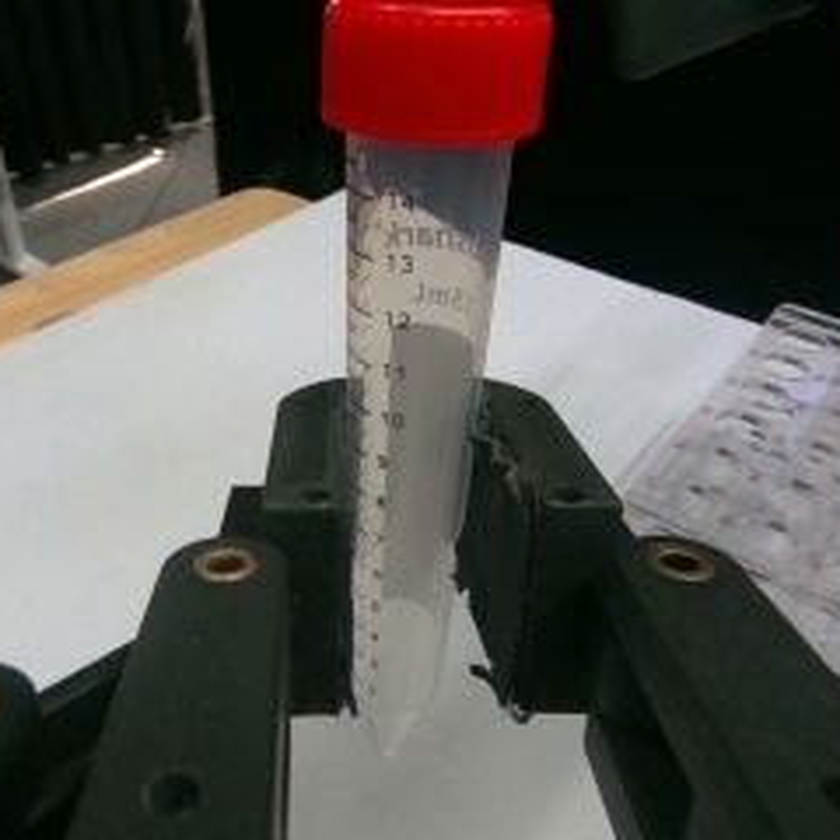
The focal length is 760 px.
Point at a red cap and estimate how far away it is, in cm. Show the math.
Position in the image: (432, 64)
Edge pixels: (323, 71), (544, 71)
Apparent span = 544 - 323 = 221 px
Physical span ≈ 1.8 cm
Depth = focal length * physical span / apparent span = 760 * 1.8 / 221 = 6.2 cm
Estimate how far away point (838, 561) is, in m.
0.210
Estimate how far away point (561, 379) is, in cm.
39.9
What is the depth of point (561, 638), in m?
0.076
